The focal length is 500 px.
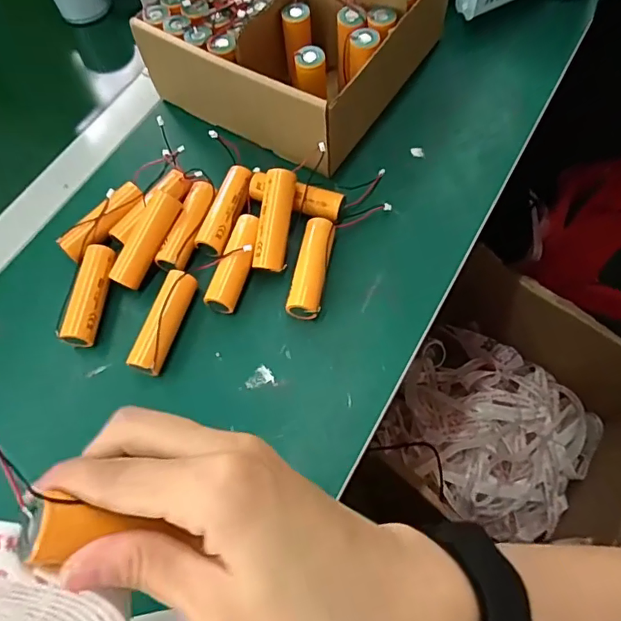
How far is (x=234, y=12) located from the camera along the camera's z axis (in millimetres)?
374

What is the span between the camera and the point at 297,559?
14.7 cm

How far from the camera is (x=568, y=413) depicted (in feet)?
2.826

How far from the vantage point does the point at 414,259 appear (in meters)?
0.363

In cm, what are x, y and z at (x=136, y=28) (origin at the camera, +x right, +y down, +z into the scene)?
(-13.3, -21.5, 37.8)

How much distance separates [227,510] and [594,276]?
1.010 m

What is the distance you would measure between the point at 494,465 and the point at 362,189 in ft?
2.084

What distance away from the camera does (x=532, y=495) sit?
0.799 meters

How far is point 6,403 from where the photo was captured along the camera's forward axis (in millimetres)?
330

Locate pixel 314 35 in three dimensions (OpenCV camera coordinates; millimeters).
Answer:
(3, -221, 398)

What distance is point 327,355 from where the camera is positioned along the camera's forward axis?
1.094 feet

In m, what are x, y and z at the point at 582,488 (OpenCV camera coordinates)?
(0.435, 0.285, 0.793)

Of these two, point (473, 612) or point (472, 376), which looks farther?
point (472, 376)

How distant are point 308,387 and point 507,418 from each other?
24.11 inches

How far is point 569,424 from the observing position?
2.812ft

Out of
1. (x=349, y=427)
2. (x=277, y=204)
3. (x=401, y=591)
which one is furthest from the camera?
(x=277, y=204)

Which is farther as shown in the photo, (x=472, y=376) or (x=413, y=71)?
(x=472, y=376)

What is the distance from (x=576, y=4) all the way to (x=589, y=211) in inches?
21.66

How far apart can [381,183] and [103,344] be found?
24.0cm

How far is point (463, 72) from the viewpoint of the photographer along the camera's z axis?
446 mm

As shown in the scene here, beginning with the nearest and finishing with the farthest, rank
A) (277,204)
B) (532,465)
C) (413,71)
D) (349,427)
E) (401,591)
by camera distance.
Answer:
(401,591)
(349,427)
(277,204)
(413,71)
(532,465)

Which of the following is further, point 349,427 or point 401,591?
point 349,427

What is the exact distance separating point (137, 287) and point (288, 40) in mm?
221
